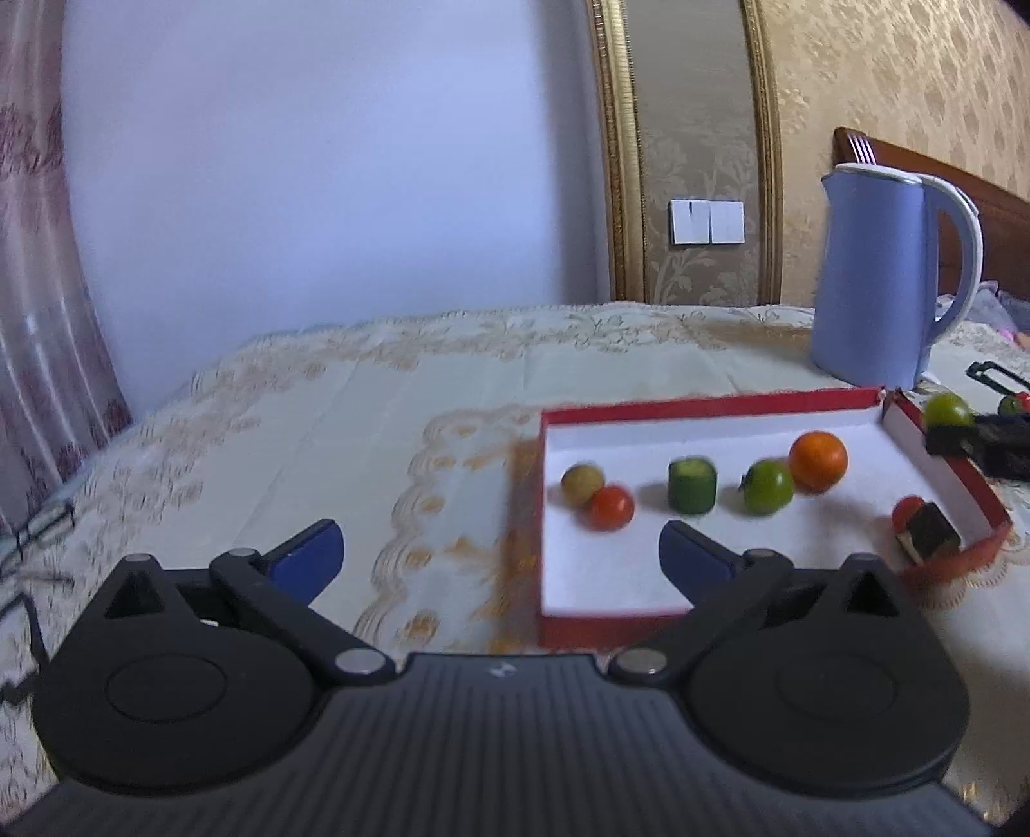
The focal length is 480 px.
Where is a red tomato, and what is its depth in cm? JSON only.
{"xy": [613, 507], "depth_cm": 27.1}
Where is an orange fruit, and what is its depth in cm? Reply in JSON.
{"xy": [817, 460], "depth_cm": 26.7}
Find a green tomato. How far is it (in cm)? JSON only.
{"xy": [767, 487], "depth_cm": 25.7}
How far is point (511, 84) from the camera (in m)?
0.79
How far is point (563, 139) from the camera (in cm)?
84.4
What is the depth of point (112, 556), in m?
0.27
